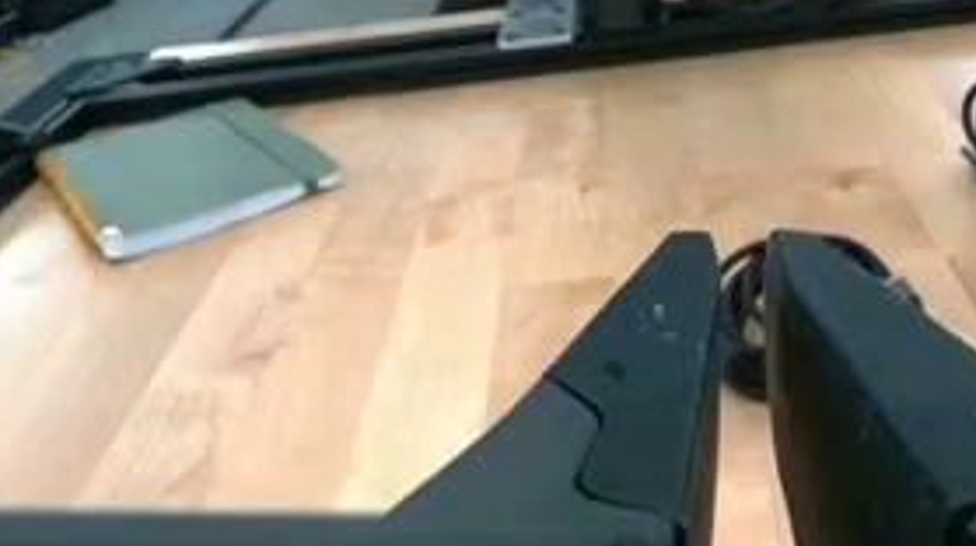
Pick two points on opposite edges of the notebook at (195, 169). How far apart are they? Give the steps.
Physical size ≈ 13.2 cm
Endpoints: (68, 212), (297, 136)
Size in the image = √((297 - 68)² + (212 - 136)²) = 241 px
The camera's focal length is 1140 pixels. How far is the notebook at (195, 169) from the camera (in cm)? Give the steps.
Distance from the camera = focal length · physical size / size in the image = 1140 · 13.2 / 241 = 62.4 cm
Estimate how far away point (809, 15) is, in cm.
76.3
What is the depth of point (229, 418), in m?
0.428
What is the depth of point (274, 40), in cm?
87.4
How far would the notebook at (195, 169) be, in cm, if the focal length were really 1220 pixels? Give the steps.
Distance from the camera = focal length · physical size / size in the image = 1220 · 13.2 / 241 = 66.8 cm
